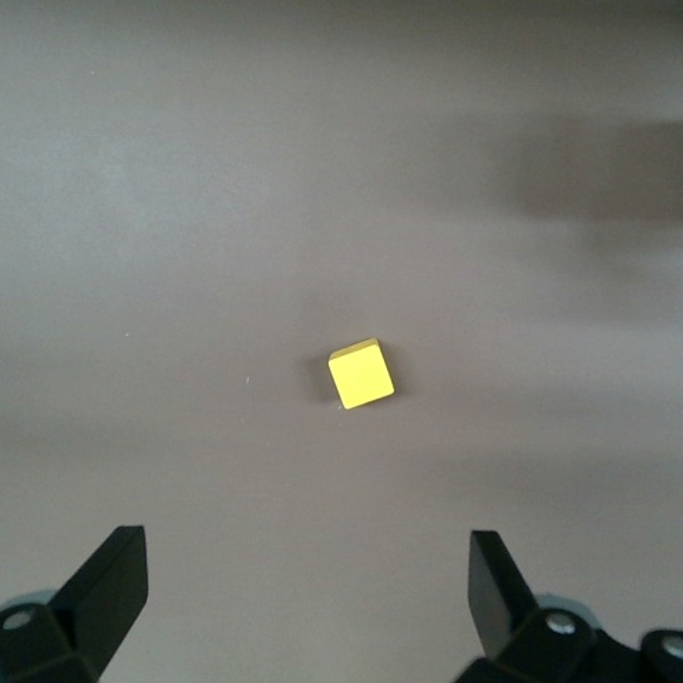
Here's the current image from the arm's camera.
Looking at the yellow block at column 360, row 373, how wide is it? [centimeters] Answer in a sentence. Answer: To grasp the yellow block at column 360, row 373, the gripper must open about 4.8 centimetres.
